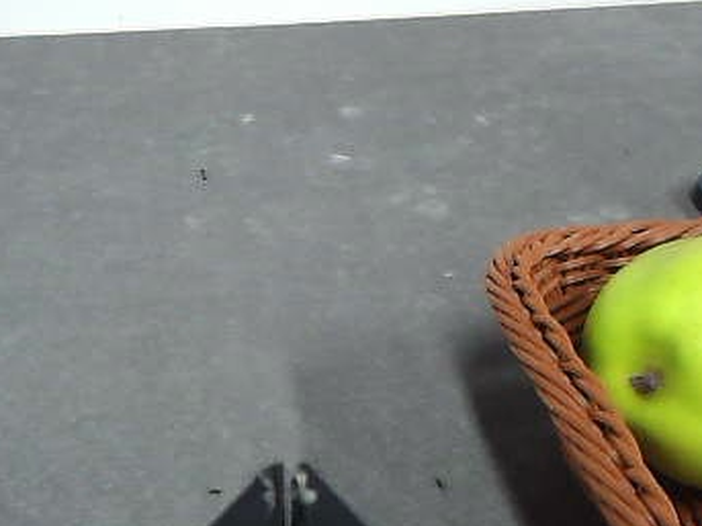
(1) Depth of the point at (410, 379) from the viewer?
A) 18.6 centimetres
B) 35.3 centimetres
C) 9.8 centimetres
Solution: B)
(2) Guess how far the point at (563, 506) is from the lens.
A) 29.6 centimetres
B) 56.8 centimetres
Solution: A)
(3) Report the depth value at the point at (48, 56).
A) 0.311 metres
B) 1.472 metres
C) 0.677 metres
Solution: C)
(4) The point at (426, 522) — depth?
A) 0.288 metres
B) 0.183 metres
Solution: A)
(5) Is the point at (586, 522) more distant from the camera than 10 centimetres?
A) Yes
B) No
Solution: A)
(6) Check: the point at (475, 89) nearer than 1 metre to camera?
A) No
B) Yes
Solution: B)
